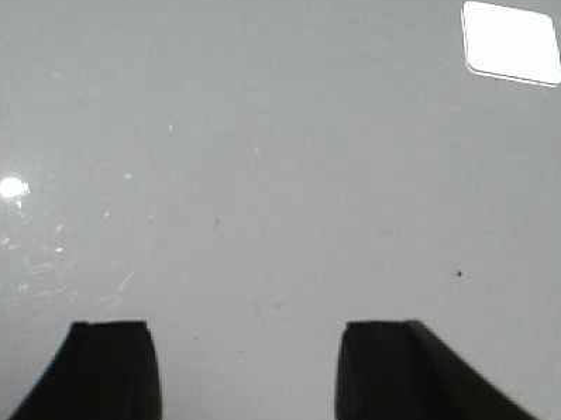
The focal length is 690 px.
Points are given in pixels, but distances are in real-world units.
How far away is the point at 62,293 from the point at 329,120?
212 millimetres

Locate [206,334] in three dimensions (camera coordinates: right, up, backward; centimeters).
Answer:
(-4.1, -6.8, -38.1)

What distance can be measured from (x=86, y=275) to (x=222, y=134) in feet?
0.430

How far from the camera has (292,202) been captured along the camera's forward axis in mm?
437

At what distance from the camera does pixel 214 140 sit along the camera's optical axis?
1.476 ft

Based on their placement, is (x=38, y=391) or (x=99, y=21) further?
(x=99, y=21)

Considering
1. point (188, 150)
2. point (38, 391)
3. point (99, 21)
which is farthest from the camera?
point (99, 21)

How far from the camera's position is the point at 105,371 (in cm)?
9.2

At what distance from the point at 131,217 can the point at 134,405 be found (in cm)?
32.7

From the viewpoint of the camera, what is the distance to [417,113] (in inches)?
19.51

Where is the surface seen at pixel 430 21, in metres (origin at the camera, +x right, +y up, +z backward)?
(0.116, 0.147, -0.548)

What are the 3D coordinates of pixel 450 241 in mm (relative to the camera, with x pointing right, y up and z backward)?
(105, -20, -444)

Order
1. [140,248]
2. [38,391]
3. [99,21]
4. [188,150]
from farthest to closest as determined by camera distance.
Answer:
[99,21] → [188,150] → [140,248] → [38,391]

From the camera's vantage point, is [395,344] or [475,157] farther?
[475,157]

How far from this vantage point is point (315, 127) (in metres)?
0.471

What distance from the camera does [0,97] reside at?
0.435 meters

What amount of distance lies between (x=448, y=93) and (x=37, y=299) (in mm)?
318

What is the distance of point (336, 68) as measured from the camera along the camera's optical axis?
504mm

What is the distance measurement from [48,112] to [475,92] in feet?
0.993

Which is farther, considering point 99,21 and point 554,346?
point 99,21

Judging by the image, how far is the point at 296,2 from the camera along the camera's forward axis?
0.533 m

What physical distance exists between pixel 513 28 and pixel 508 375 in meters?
0.289

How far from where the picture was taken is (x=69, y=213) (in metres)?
0.403
